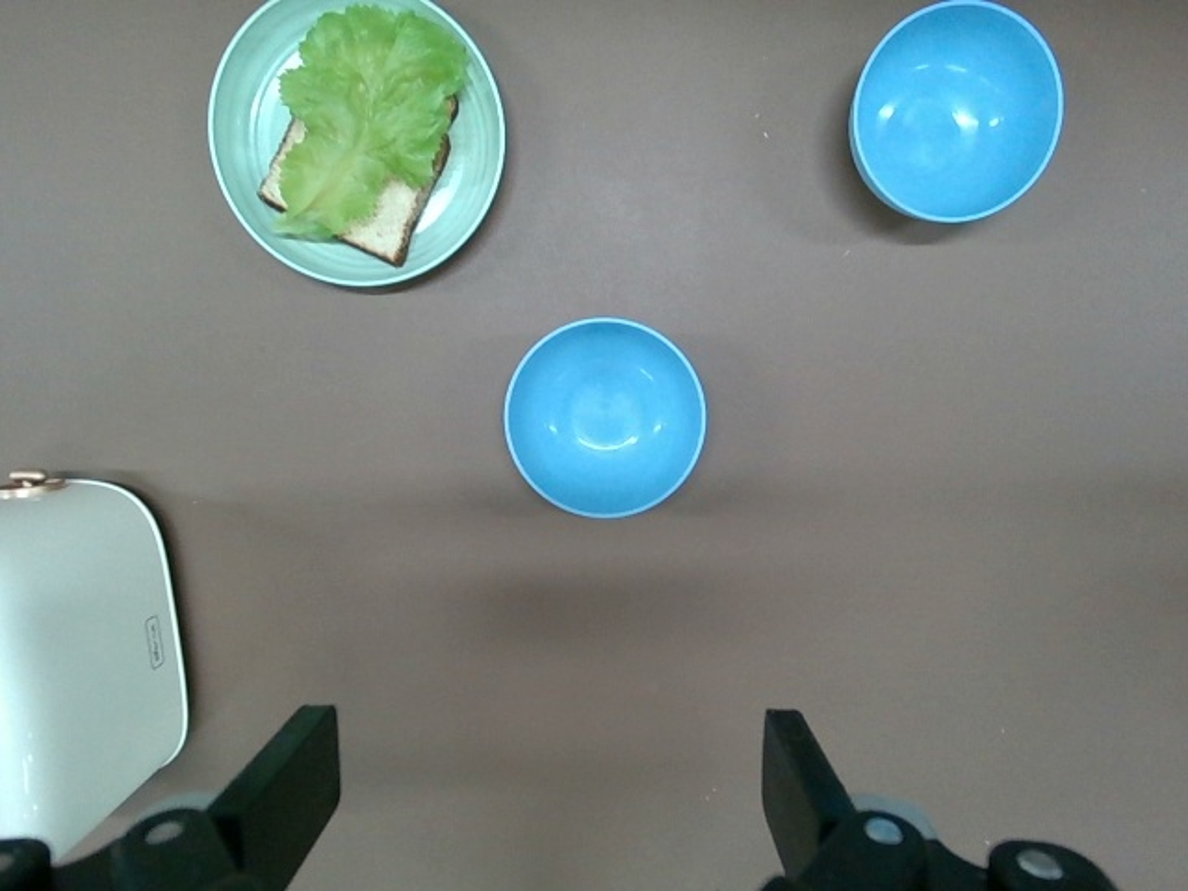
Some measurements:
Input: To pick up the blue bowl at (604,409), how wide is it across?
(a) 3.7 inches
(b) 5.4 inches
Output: b
